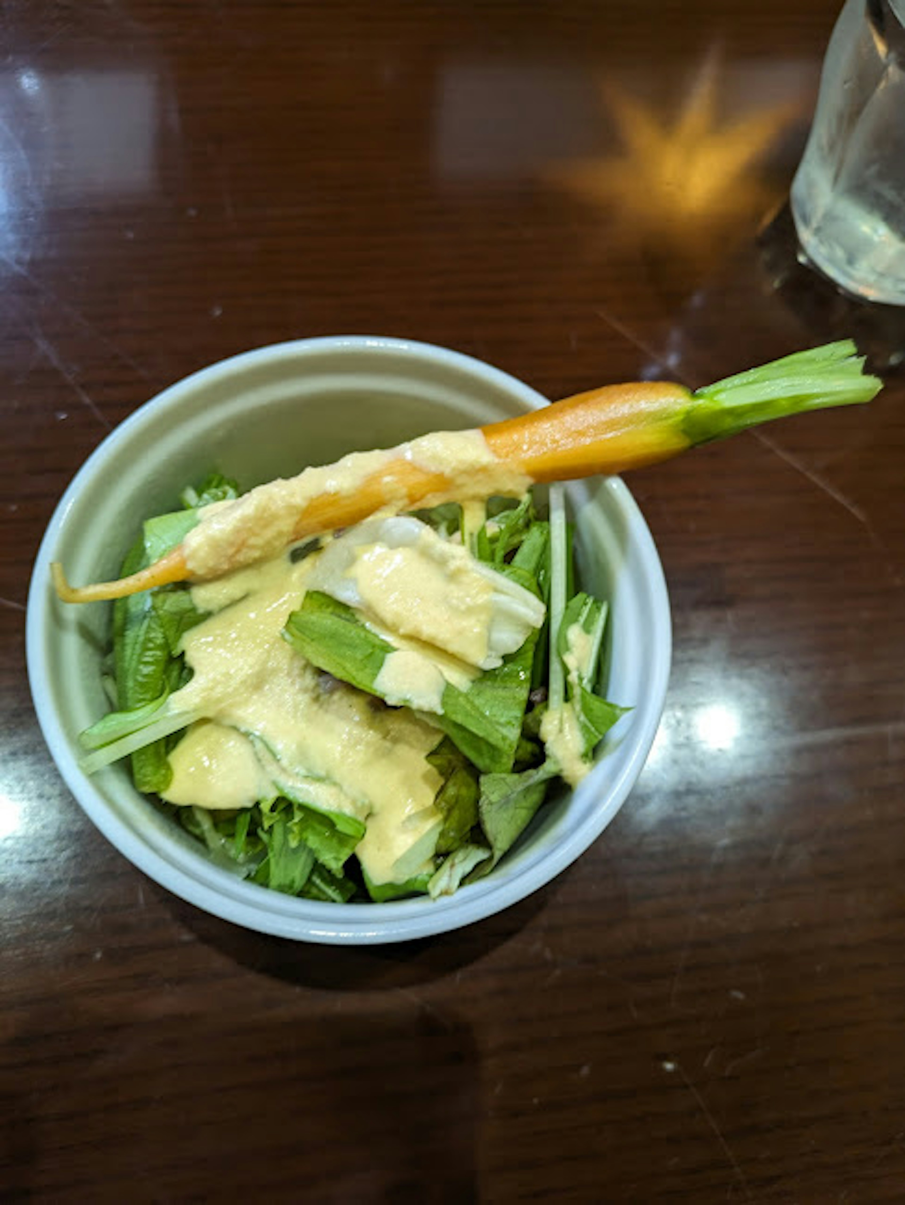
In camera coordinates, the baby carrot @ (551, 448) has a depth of 0.27 m.
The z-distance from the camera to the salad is 0.26 m.
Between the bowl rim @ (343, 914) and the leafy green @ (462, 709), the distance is 0.04 m.
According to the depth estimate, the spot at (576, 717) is 0.26 m from the camera.
